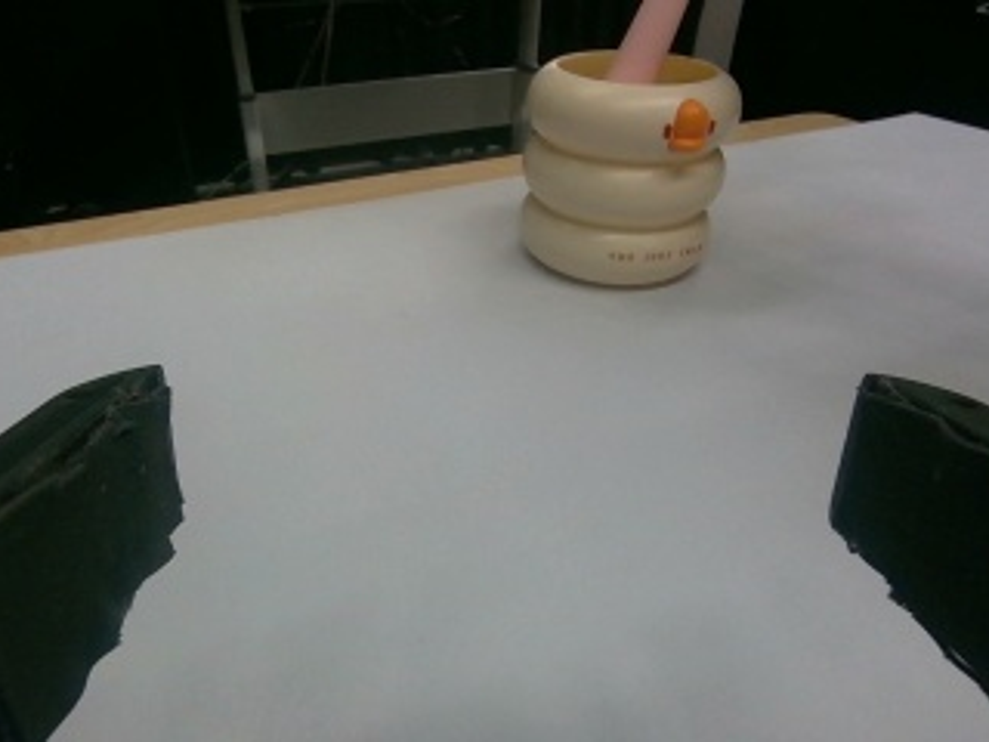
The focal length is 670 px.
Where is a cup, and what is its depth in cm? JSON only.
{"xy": [622, 146], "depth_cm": 30.5}
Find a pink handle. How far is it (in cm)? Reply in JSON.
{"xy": [647, 38], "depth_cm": 32.8}
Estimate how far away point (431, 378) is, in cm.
28.6
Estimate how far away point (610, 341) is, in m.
0.308
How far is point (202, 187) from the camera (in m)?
1.725
